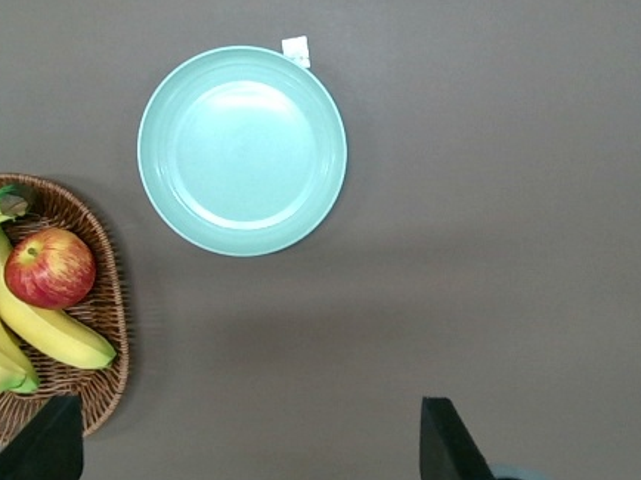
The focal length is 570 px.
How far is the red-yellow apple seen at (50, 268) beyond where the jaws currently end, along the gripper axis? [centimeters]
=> 35 centimeters
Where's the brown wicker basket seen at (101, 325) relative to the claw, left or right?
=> left
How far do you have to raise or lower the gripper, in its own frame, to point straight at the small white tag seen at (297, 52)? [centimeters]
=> up by 16 centimeters
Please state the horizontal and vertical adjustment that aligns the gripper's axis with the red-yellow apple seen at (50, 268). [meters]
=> left by 0.20 meters; down by 0.04 meters
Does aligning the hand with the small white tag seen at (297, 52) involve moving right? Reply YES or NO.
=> YES
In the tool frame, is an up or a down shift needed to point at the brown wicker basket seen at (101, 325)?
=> down
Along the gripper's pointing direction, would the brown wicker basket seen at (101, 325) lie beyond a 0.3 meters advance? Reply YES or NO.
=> YES
